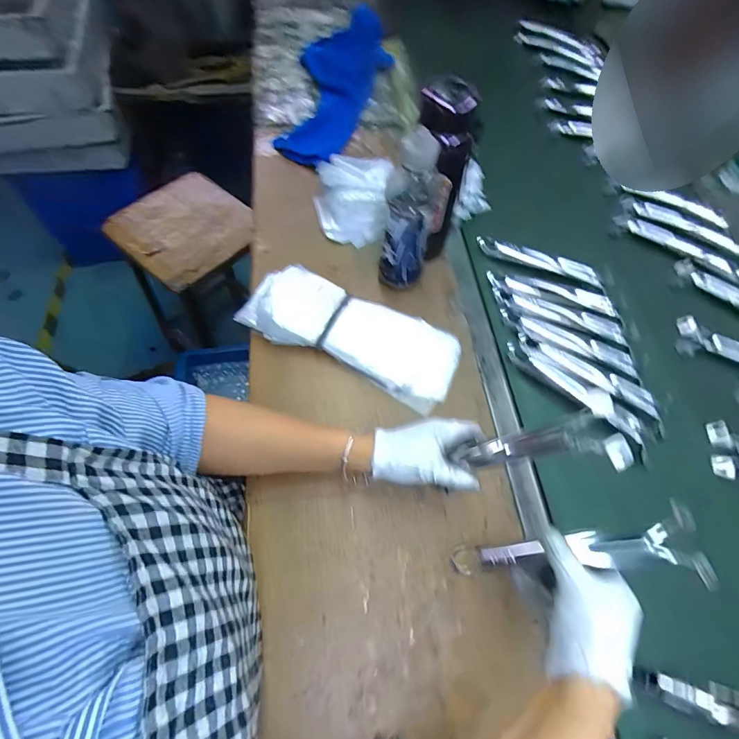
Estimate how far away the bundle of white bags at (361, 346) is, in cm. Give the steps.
Edge pixels: (257, 287), (452, 382)
Actual span ≈ 30.0 cm
Span in the image = sqrt((452 - 257)^2 + (382 - 287)^2) = 217 px
Focal length ≈ 400 px
Depth = focal length * actual span / span in the image = 400 * 30.0 / 217 = 55.3 cm
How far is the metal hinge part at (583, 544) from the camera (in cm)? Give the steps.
Edge pixels: (451, 559), (717, 576)
Actual span ≈ 24.9 cm
Span in the image = sqrt((717 - 451)^2 + (576 - 559)^2) = 267 px
Depth = focal length * actual span / span in the image = 400 * 24.9 / 267 = 37.3 cm
